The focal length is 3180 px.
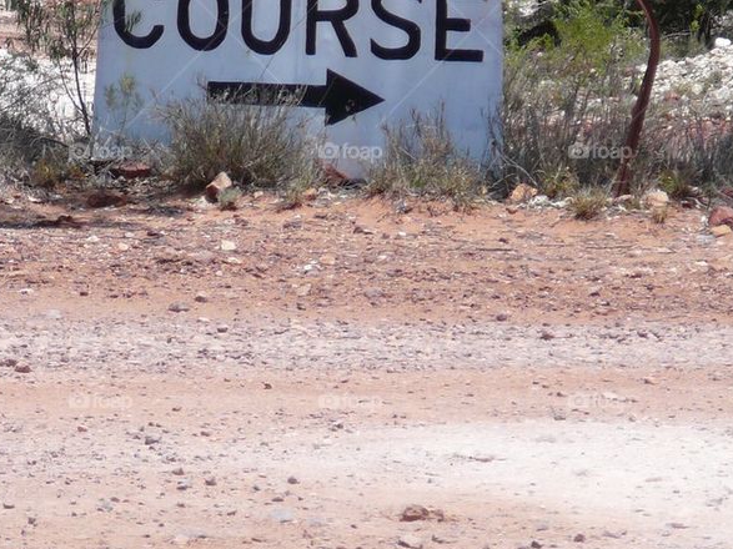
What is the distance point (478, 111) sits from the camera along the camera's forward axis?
19451mm

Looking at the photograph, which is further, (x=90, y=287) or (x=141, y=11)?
(x=141, y=11)

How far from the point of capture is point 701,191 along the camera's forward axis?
716 inches

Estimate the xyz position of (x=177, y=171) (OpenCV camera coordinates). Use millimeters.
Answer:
(-1104, -603, 18621)

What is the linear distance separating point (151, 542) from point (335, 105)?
11.4m

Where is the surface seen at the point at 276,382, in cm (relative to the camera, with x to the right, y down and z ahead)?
(-31, 37, 1087)

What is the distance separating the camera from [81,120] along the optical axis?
800 inches

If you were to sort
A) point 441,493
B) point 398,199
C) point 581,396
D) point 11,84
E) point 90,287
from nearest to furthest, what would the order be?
1. point 441,493
2. point 581,396
3. point 90,287
4. point 398,199
5. point 11,84

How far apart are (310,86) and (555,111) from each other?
6.36ft

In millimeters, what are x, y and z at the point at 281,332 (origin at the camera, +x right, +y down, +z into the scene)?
(-335, 229, 12548)

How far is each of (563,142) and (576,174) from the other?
1.09 ft

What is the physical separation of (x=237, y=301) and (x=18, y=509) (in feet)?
17.7

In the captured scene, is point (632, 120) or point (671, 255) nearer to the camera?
point (671, 255)

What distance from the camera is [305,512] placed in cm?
829

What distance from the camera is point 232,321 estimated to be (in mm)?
12944

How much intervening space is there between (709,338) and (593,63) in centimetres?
1047

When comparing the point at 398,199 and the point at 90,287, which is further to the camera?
the point at 398,199

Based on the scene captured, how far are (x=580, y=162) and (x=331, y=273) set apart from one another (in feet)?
15.3

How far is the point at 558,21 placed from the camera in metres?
28.7

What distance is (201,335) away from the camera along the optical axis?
1237cm

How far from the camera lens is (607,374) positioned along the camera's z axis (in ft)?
36.6

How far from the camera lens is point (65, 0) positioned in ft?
65.5

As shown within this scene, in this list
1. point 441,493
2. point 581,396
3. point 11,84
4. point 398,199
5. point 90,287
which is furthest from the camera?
point 11,84
